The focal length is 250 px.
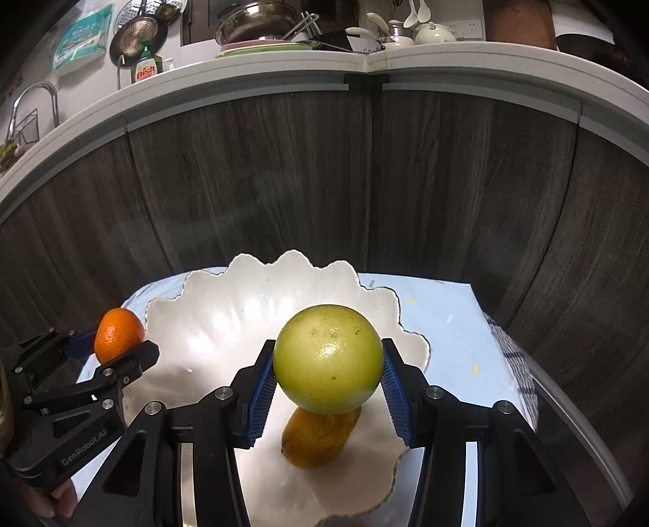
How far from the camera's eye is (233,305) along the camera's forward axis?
0.28m

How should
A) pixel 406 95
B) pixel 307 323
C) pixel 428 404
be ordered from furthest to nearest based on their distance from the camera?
pixel 406 95 > pixel 307 323 > pixel 428 404

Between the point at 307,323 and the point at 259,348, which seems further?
the point at 259,348

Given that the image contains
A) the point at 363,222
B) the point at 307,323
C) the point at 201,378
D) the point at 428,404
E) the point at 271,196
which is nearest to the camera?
the point at 428,404

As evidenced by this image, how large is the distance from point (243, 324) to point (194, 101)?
1.132 feet

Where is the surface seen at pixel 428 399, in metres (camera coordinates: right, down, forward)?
(0.032, 0.039, 0.069)

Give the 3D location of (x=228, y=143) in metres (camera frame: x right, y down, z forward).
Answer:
(-0.163, -0.221, 0.341)

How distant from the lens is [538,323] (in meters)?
0.24

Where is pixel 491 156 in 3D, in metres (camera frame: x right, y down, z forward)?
(0.206, -0.155, 0.237)

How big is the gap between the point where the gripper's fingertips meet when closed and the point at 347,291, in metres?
0.13

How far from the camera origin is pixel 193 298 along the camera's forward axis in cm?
25.7

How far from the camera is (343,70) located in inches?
12.74

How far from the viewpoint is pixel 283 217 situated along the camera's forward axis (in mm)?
470

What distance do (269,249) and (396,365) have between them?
441mm

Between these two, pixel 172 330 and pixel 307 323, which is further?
pixel 172 330

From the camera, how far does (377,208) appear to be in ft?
1.71

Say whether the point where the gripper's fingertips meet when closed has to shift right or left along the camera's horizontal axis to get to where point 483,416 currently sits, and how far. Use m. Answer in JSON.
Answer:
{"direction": "right", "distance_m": 0.051}

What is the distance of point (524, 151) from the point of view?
0.19 meters

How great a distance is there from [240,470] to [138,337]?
137 mm

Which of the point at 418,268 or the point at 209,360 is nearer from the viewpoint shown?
the point at 209,360

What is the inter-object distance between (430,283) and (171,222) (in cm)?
43.1

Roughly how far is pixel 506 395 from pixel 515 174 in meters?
0.25

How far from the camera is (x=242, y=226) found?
0.44 m

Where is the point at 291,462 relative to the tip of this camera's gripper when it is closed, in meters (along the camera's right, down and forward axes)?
(-0.029, 0.100, 0.019)

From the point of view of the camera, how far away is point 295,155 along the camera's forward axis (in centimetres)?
40.7

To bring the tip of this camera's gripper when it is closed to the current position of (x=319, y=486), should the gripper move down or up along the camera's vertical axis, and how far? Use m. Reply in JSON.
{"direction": "down", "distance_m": 0.119}

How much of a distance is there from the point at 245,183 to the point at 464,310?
0.40 m
